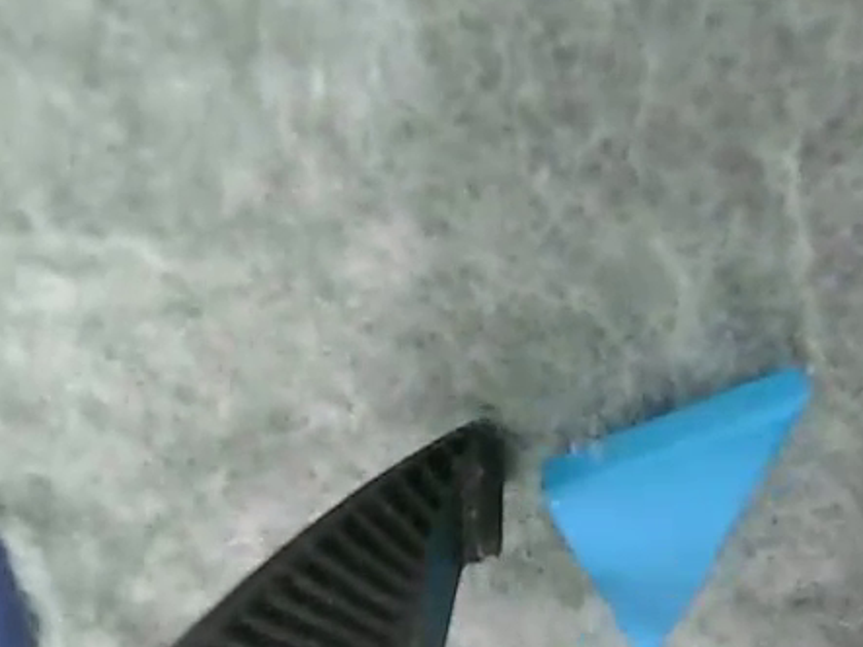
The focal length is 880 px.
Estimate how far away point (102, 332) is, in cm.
11.4
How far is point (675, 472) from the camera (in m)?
0.110
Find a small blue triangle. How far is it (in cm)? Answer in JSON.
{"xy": [671, 490], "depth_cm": 11.1}
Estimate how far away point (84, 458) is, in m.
0.122
